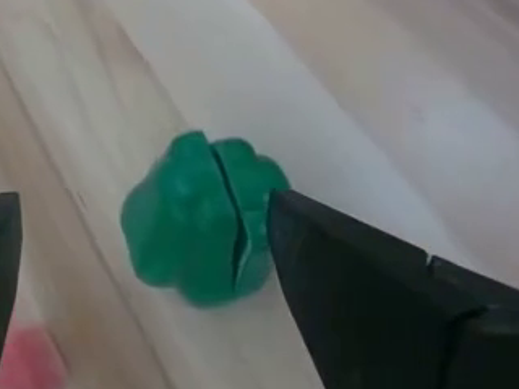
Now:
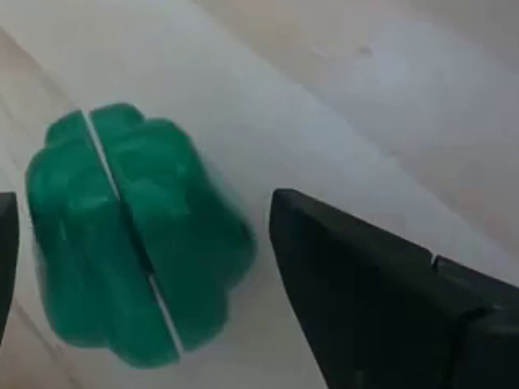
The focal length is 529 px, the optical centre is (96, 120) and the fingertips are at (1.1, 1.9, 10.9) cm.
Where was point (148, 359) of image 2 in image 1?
[203, 303]
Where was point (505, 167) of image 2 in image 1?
out of view
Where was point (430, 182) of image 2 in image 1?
[462, 233]
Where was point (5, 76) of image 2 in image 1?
[123, 74]
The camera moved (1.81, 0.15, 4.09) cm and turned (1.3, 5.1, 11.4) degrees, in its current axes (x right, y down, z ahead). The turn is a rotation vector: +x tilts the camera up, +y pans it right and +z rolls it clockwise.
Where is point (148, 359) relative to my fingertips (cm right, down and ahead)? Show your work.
Same point in image 1: (203, 303)
Lens distortion: small
With the camera's turn undone = (203, 303) rotated by (-1.3, -5.1, -11.4) degrees = (190, 293)
Shift in y = 293 - 359 = -66 px
Pixels from centre = 293 - 120 = 173 px
Depth = (focal length * move down - pixels from centre * move ahead) / shift = (529 * 0.15 - 173 * 4.09) / (-66) = (79.35 - 707.57) / (-66) = -628.22 / (-66) = 9.5 cm
Right of the camera = (x - centre x) * depth / focal length = (148 - 96) * 9.5 / 529 = 0.9 cm
Down from the camera = (y - centre y) * depth / focal length = (359 - 120) * 9.5 / 529 = 4.3 cm
From the fingertips = (right, down, depth) - fingertips = (0.9, 4.3, 9.5) - (1.1, 1.9, 10.9) = (-0.2, 2.4, -1.4) cm
If I closed now, would that point be between the fingertips? no
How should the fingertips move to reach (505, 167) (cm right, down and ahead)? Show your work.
Same point in image 1: out of view, so can't triangulate
Depth: about 11.0 cm
Right of the camera = (x - centre x) * depth / focal length = (505 - 96) * 11.0 / 529 = 8.5 cm
Down from the camera = (y - centre y) * depth / focal length = (167 - 120) * 11.0 / 529 = 1.0 cm
From the fingertips = (right, down, depth) - fingertips = (8.5, 1.0, 11.0) - (1.1, 1.9, 10.9) = (7.4, -0.9, 0.1) cm
If I closed now, would that point be between the fingertips? no
